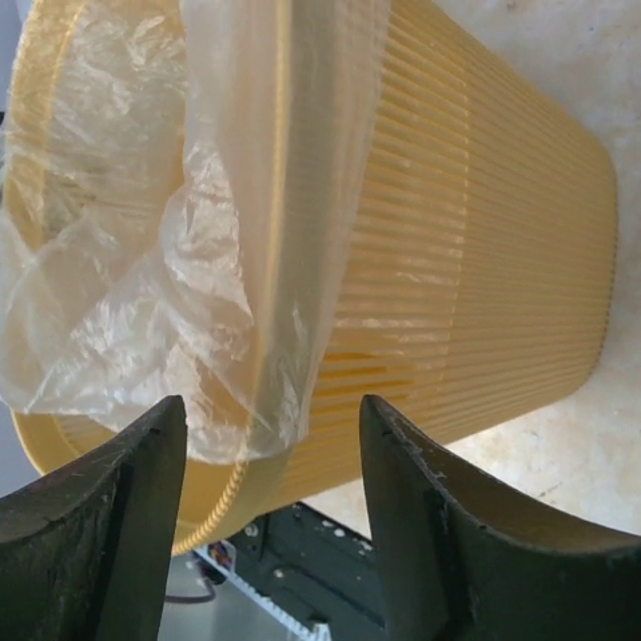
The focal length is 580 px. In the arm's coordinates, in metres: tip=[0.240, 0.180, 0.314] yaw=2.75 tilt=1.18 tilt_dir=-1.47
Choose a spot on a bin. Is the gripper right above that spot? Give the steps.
Bin: at (473, 299)
Spot straight below the gripper: (315, 402)
Gap right in the picture ≈ -0.015 m (measured parallel to the ground, though from here the point appears right of the landing spot)
Gap up in the picture ≈ 0.038 m
Picture right, in the arm's axes = (cos(yaw), sin(yaw)) = (cos(2.75), sin(2.75)) = (-0.924, 0.382)
Picture up, in the arm's axes = (-sin(yaw), cos(yaw)) = (-0.382, -0.924)
Move = gap right × picture right + gap up × picture up = -0.015 × (-0.924, 0.382) + 0.038 × (-0.382, -0.924) = (-0.001, -0.041) m
Goal = tip + move = (0.240, 0.180) + (-0.001, -0.041) = (0.239, 0.139) m
Length of the move = √((-0.001)² + (-0.041)²) = 0.041 m
Lined up (within 0.02 m)? 0.041 ≥ 0.02, so no
